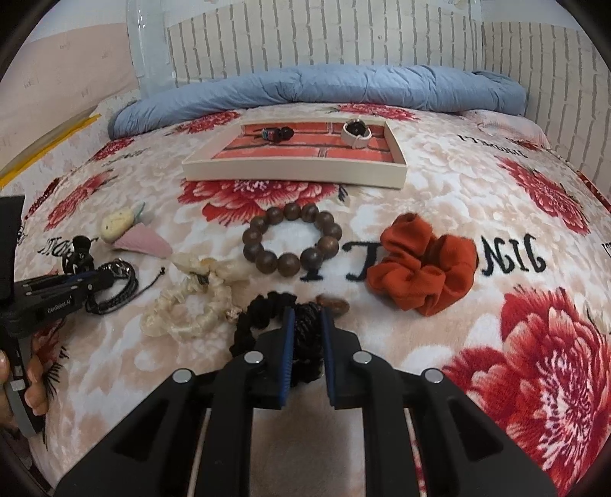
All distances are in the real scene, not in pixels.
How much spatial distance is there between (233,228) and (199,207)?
0.08 meters

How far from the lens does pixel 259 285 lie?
187 millimetres

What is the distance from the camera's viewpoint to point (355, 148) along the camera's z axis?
381mm

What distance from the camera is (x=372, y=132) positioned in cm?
44.1

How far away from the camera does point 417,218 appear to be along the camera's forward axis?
154 mm

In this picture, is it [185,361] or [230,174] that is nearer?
[185,361]

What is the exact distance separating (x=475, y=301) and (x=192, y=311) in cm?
22.4

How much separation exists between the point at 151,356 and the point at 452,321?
220 millimetres

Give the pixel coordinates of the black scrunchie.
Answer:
(267, 317)

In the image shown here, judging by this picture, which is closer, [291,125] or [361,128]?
[361,128]

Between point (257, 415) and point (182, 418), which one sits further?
point (257, 415)

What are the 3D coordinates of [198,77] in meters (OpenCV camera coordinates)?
(-0.625, -1.010, 0.984)

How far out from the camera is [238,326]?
0.433 ft

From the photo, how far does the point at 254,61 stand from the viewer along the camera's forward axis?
94.5 cm

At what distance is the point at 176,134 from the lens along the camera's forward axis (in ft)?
2.04

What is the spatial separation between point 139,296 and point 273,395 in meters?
0.19

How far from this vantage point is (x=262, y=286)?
185 mm

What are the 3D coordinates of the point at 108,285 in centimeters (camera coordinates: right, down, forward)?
(-20.9, 3.7, 18.1)
